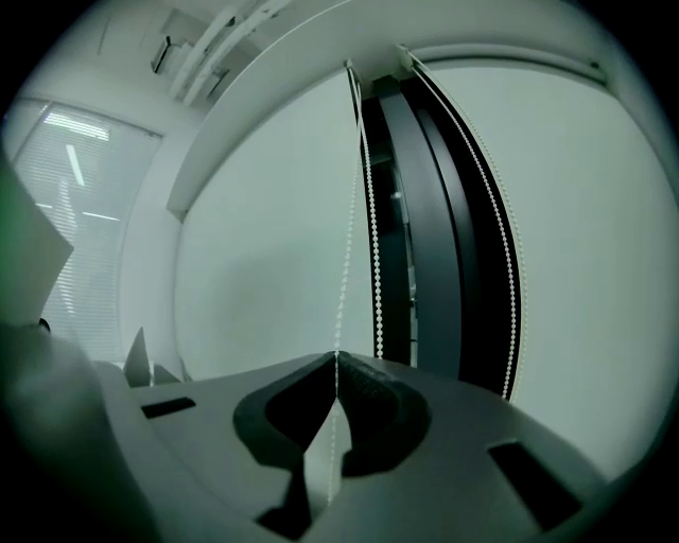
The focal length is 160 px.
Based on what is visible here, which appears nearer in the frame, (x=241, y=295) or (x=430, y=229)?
(x=430, y=229)

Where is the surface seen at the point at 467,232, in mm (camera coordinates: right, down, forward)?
(181, -56, 185)

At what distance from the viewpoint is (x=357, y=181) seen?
0.177m

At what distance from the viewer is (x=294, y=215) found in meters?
0.219

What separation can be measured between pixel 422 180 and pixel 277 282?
0.877ft

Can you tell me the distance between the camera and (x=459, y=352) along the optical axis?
16.5cm

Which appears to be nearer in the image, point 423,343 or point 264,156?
point 423,343

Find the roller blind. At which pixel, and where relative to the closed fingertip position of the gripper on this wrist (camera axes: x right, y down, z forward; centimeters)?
[265, 234], offset (-11.1, -11.5, 13.9)

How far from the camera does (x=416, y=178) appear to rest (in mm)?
215

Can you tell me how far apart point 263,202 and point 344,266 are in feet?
0.681

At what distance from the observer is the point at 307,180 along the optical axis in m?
0.215

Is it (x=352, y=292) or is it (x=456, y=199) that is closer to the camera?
(x=352, y=292)

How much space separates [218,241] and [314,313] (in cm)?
35.3

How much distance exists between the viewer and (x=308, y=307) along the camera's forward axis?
19.1cm

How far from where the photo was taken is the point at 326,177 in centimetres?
19.9

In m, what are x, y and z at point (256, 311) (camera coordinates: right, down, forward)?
(-0.132, 0.062, 0.238)

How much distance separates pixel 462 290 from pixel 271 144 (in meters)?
0.462

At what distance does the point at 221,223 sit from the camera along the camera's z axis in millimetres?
360
